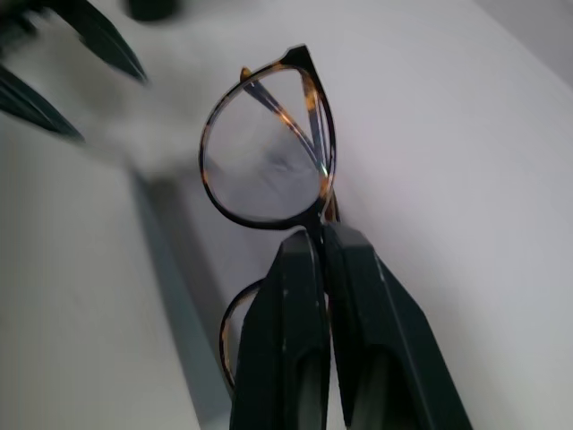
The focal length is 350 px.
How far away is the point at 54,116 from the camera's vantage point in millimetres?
191

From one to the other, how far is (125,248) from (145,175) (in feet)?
0.186

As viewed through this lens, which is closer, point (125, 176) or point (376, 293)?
point (376, 293)

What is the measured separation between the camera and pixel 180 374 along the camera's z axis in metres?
0.191

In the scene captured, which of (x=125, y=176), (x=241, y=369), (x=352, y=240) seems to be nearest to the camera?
(x=241, y=369)

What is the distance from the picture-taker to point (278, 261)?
3.06 inches

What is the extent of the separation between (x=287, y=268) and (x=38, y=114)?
18.3 centimetres

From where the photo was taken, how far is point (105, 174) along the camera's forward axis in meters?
0.246

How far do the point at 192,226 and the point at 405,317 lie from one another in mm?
190

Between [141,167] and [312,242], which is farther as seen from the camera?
[141,167]

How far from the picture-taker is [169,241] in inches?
9.00

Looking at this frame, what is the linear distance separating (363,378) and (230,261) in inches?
6.73

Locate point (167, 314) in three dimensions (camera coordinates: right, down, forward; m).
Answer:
(-0.067, 0.059, 0.206)

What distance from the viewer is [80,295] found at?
0.670 feet

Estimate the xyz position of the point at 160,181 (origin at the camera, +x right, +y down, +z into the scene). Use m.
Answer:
(-0.086, -0.024, 0.249)

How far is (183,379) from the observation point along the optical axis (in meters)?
0.191

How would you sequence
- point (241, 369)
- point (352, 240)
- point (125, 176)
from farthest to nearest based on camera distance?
point (125, 176), point (352, 240), point (241, 369)

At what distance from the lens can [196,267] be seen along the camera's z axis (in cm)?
22.2

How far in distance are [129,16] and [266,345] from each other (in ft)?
1.221

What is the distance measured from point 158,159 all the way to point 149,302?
0.105 metres

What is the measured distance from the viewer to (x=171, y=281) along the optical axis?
21.7 centimetres

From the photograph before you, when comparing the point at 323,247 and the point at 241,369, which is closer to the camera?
the point at 241,369

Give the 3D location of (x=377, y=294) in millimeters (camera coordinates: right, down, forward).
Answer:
(18, 15, 66)
